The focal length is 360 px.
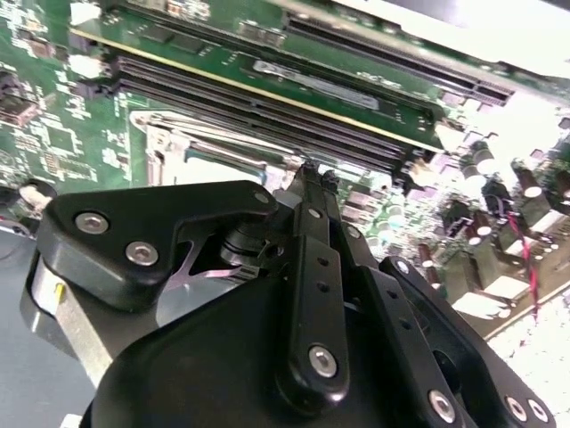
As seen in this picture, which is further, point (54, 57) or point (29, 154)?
point (29, 154)

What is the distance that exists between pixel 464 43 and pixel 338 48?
68 mm

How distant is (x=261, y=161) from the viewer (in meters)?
0.17

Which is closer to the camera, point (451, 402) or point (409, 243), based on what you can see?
point (451, 402)

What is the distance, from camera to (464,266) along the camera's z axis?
19.3 centimetres

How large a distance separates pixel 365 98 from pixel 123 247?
10.2cm

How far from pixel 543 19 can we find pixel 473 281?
0.15m

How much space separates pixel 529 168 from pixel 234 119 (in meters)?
0.14

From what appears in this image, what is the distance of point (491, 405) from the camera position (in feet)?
0.25

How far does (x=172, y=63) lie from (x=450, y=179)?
133mm

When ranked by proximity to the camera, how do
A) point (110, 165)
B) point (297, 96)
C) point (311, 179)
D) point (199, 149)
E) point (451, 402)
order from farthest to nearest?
1. point (110, 165)
2. point (199, 149)
3. point (311, 179)
4. point (297, 96)
5. point (451, 402)

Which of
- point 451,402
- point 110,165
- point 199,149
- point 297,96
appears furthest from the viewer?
point 110,165

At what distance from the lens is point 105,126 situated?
180mm

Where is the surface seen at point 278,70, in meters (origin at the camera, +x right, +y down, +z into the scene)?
(-0.002, -0.052, 0.130)

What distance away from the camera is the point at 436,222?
18.9 cm

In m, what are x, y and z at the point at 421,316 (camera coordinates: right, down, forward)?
(0.041, 0.031, 0.104)

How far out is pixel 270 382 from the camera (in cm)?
6.2

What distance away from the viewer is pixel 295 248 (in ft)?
0.31

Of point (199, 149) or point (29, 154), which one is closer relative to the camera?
point (199, 149)

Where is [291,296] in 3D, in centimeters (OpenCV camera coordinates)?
(0.2, 1.8, 7.6)

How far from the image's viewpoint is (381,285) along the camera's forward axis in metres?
0.09

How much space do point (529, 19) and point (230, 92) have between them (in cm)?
11.3

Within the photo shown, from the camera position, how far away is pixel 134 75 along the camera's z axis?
154mm
